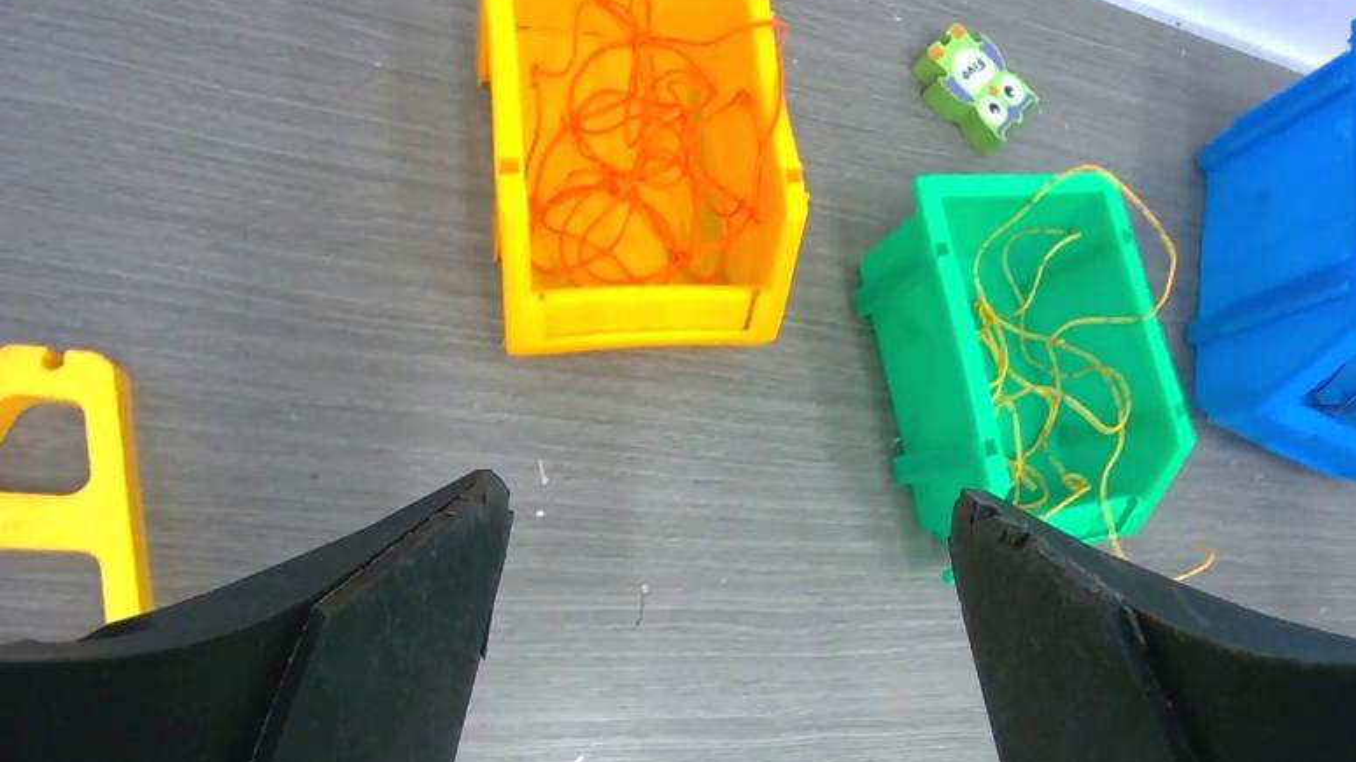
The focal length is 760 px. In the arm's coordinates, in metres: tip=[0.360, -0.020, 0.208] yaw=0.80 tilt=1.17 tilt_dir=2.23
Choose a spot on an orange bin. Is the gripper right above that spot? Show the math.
Orange bin: pixel (605, 310)
Going straight down, the gripper lands at: (586, 568)
Gap right in the image: about -0.004 m
Gap up in the image: about 0.100 m
Image right, in the arm's axes = (cos(yaw), sin(yaw)) = (cos(0.80), sin(0.80)) = (0.697, 0.717)
Image up, in the arm's axes = (-sin(yaw), cos(yaw)) = (-0.717, 0.697)
Move = gap right * image right + gap up * image up = -0.004 * (0.697, 0.717) + 0.100 * (-0.717, 0.697) = (-0.074, 0.067) m
New position = tip + move = (0.360, -0.020) + (-0.074, 0.067) = (0.286, 0.047) m
Distance to move = sqrt((-0.074)^2 + 0.067^2) = 0.100 m
Lined up (within 0.02 m)? 0.100 >= 0.02, so no
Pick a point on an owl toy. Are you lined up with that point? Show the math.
Owl toy: pixel (976, 93)
Going straight down, the gripper lands at: (586, 568)
Gap right in the image: about 0.206 m
Gap up in the image: about 0.275 m
Image right, in the arm's axes = (cos(yaw), sin(yaw)) = (cos(0.80), sin(0.80)) = (0.697, 0.717)
Image up, in the arm's axes = (-sin(yaw), cos(yaw)) = (-0.717, 0.697)
Move = gap right * image right + gap up * image up = 0.206 * (0.697, 0.717) + 0.275 * (-0.717, 0.697) = (-0.054, 0.339) m
New position = tip + move = (0.360, -0.020) + (-0.054, 0.339) = (0.306, 0.319) m
Distance to move = sqrt((-0.054)^2 + 0.339^2) = 0.343 m
Lined up (within 0.02 m)? 0.343 >= 0.02, so no
